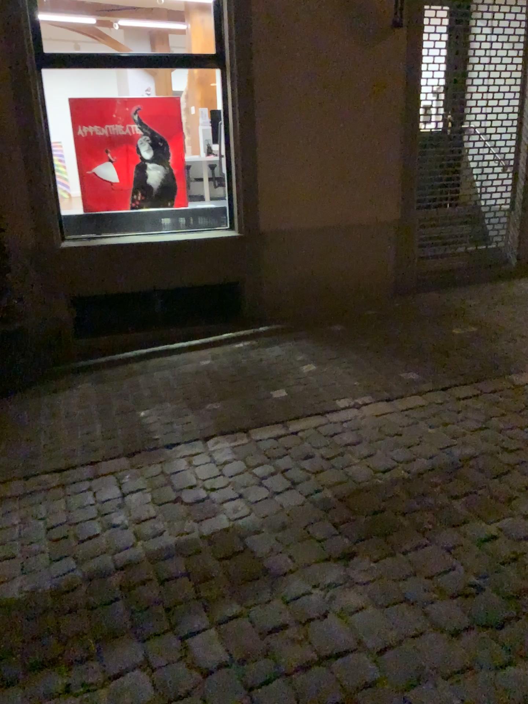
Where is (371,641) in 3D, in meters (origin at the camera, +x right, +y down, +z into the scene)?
(0.34, 0.92, 1.81)

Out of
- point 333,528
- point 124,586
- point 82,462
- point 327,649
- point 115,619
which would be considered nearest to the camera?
point 327,649

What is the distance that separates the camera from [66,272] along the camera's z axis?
4691 mm

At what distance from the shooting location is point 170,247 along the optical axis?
4.94 meters

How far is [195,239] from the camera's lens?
499 centimetres

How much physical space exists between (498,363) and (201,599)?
2783 mm

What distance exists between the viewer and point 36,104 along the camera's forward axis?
4344 millimetres

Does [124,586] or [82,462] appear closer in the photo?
[124,586]

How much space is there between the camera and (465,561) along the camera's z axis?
6.95ft

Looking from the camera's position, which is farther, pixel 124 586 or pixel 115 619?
pixel 124 586

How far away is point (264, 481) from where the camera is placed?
112 inches

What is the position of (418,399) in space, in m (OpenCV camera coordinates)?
(0.96, 0.34, 3.62)

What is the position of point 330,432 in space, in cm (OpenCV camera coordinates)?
(38, 49, 330)

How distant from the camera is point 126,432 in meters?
3.53

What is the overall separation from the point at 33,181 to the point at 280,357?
229 cm

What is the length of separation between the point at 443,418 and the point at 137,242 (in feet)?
9.29

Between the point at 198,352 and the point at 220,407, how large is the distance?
3.36ft

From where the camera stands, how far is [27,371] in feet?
14.1

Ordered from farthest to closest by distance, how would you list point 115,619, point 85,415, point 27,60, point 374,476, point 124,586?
point 27,60
point 85,415
point 374,476
point 124,586
point 115,619

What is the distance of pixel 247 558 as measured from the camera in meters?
2.26

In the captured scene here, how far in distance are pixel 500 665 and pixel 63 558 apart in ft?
5.49

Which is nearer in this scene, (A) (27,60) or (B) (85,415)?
(B) (85,415)

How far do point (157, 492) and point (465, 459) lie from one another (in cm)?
151
